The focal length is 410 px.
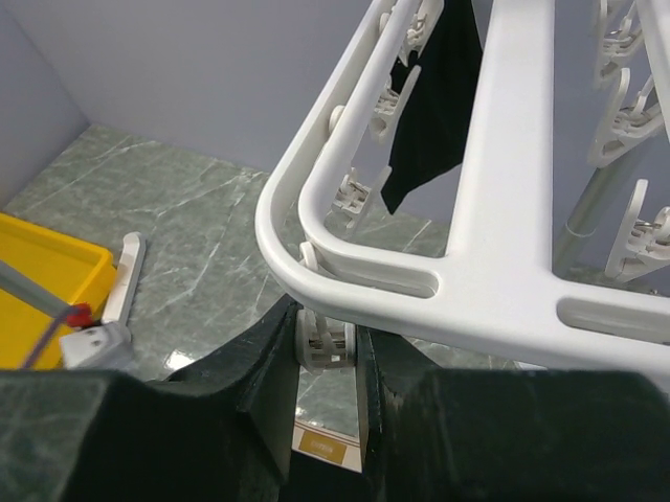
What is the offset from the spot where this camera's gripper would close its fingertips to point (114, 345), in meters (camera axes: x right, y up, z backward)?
(-0.192, -0.065, -0.204)

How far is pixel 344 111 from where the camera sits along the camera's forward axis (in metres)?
0.14

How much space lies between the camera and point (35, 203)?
0.79 metres

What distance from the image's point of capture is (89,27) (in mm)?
681

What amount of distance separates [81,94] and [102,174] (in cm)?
19.0

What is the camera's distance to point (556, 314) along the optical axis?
0.310 feet

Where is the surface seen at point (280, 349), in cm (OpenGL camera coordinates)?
(-1.5, -2.5, -10.1)

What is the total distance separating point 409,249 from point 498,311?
559 mm

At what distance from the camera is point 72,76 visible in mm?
815

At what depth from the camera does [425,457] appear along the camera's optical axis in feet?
0.14

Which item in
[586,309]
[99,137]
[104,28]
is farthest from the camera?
[99,137]

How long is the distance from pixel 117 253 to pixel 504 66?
2.352 ft

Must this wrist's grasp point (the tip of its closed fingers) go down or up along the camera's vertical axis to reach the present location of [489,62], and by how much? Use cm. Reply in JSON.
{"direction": "up", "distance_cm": 8.7}

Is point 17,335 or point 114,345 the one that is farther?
point 17,335

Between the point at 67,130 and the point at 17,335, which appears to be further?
the point at 67,130

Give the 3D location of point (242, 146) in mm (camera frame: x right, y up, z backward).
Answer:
(-184, 187, -754)

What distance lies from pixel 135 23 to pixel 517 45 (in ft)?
2.20

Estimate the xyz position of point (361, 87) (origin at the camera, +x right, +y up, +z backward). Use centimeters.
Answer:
(0.7, 5.8, -14.7)

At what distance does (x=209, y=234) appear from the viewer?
2.319ft

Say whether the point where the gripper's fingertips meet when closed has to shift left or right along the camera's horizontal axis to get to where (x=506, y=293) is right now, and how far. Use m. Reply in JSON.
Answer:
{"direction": "right", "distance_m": 0.045}

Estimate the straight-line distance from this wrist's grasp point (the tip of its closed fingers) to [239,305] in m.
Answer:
0.51

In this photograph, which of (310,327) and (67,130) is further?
(67,130)

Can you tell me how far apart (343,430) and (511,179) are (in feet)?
1.55

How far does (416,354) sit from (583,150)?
1.598 ft

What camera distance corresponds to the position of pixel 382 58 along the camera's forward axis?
0.16 meters

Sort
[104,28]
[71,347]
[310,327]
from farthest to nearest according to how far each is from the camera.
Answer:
[104,28], [71,347], [310,327]

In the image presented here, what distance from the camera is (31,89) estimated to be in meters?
0.80
